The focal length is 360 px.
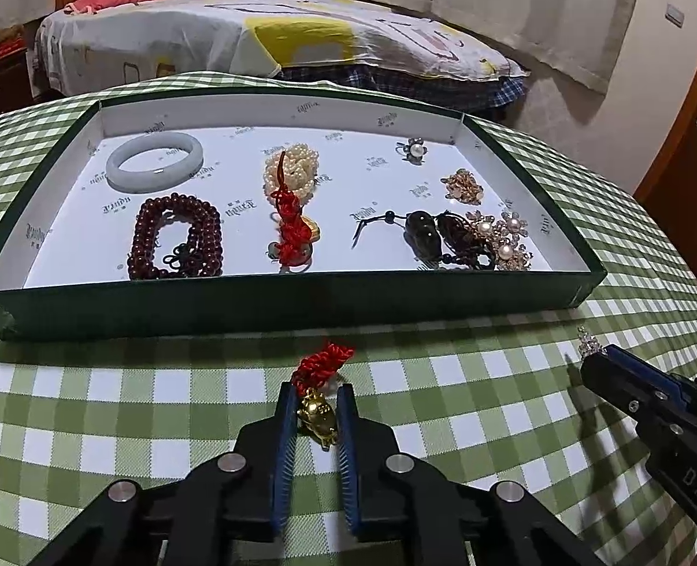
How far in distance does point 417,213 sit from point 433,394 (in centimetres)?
10.3

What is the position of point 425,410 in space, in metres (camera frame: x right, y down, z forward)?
(0.032, 0.051, 0.135)

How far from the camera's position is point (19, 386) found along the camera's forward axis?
3.79 inches

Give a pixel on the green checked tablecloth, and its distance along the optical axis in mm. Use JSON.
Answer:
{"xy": [29, 426], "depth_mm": 88}

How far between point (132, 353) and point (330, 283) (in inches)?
3.32

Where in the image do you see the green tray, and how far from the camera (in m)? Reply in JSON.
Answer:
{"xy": [260, 311], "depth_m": 0.132}

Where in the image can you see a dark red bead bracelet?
(176, 244)

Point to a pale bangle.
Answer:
(154,169)

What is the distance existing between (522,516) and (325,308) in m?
0.103

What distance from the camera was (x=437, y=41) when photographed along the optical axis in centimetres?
91.8

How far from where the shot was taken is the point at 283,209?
6.89 inches

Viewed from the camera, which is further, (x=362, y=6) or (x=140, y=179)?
(x=362, y=6)

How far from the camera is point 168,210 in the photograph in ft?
0.579

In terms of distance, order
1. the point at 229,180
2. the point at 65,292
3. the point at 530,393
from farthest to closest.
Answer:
the point at 229,180 → the point at 530,393 → the point at 65,292

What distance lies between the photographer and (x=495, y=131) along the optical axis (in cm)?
47.9

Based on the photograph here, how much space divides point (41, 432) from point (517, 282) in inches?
8.46

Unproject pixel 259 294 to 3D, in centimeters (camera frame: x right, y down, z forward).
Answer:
(-3.1, 0.4, 12.2)

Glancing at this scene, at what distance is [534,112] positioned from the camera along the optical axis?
1.374 meters

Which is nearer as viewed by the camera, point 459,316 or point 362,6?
point 459,316

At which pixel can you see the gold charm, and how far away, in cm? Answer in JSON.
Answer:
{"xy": [318, 419], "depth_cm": 11.7}

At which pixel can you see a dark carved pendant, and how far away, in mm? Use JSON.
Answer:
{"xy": [423, 232], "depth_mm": 192}

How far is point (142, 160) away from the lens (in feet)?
0.695

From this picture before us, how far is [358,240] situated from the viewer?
19.4 cm
